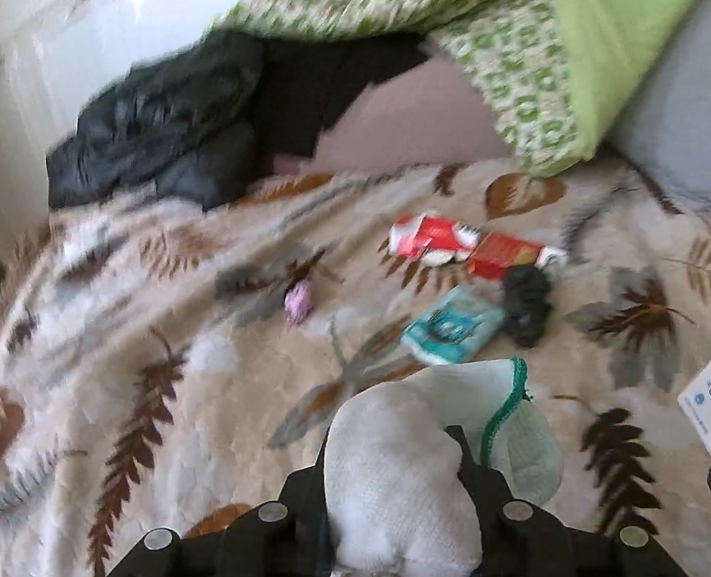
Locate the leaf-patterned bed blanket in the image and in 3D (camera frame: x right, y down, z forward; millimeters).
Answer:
(146, 359), at (-197, 60, 320)

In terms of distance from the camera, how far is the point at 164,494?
22.6 cm

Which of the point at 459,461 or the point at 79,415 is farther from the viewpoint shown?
the point at 79,415

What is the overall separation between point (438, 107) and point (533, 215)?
25.8 centimetres

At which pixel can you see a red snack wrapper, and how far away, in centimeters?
(429, 237), 37.8 centimeters

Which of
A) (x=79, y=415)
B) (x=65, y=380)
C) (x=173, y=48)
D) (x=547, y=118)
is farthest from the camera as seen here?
(x=173, y=48)

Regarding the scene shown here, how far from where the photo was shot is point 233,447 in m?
0.254

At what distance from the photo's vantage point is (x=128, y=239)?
1.715ft

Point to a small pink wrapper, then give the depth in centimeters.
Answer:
(298, 304), 33.8 centimeters

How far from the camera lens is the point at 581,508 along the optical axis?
0.573ft

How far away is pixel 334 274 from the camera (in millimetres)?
390

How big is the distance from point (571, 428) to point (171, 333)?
1.151 ft

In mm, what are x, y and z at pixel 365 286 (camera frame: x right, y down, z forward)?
(9, -2, 371)

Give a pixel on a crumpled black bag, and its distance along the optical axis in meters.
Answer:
(526, 303), 0.280 meters

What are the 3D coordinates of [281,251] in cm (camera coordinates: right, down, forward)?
(-8.5, -4.4, 43.8)

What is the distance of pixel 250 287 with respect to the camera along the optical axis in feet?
1.314

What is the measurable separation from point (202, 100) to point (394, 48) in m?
0.325

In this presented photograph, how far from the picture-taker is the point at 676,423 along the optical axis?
0.199 m

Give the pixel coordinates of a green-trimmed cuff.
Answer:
(525, 443)

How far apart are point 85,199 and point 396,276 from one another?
1.970ft

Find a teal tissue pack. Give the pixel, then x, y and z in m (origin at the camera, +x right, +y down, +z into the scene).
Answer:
[454,328], at (0.077, 0.030, 0.292)

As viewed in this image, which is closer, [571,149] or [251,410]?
[251,410]

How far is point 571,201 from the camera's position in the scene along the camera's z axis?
0.460 m
